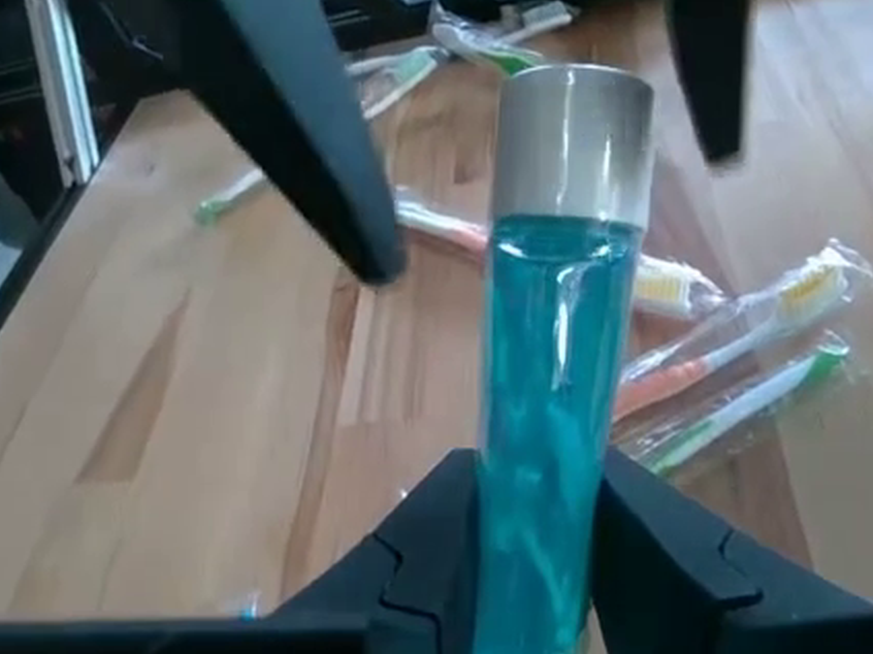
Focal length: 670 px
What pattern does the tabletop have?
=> It has a wood grain pattern with strips of lighter and darker brown.
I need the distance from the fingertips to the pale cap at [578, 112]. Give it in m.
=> 0.055
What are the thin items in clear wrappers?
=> They are toothbrushes in clear plastic packaging.
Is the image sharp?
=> No, the image is somewhat soft and blurry.
